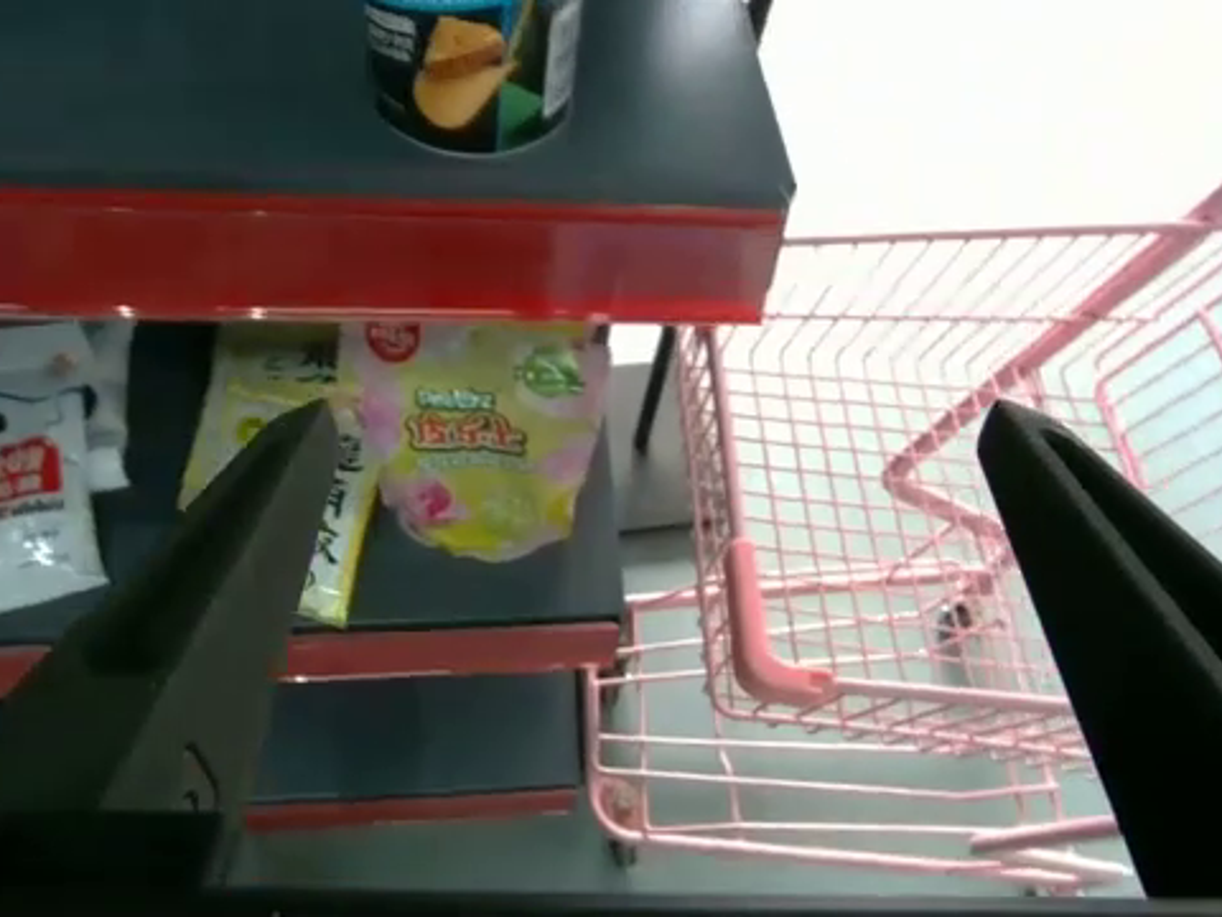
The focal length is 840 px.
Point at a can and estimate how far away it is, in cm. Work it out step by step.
Location: (472, 59)
Edge pixels: (372, 77), (574, 77)
Span in the image = 574 - 372 = 202 px
True span ≈ 6.1 cm
Distance from the camera = focal length · true span / span in the image = 840 · 6.1 / 202 = 25.4 cm
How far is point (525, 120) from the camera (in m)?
0.256
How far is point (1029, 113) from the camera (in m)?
1.981
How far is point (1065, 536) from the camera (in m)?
0.101
